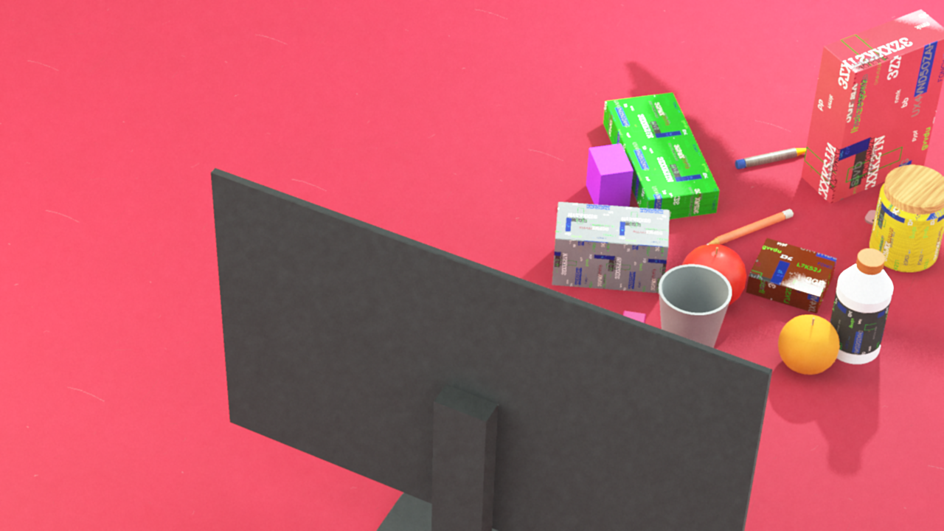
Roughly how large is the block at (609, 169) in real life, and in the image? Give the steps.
Physical span ≈ 7.3 cm
Opposite edges: (607, 205), (611, 145)
Span in the image = √((611 - 607)² + (205 - 145)²) = 60 px
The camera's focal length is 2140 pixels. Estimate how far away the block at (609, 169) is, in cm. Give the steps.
Distance from the camera = focal length · physical span / span in the image = 2140 · 7.3 / 60 = 260.4 cm
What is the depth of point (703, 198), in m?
2.611
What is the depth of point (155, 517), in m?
2.258
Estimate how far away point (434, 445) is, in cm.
204.8
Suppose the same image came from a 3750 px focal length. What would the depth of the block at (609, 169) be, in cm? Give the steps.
Distance from the camera = focal length · physical span / span in the image = 3750 · 7.3 / 60 = 456.2 cm
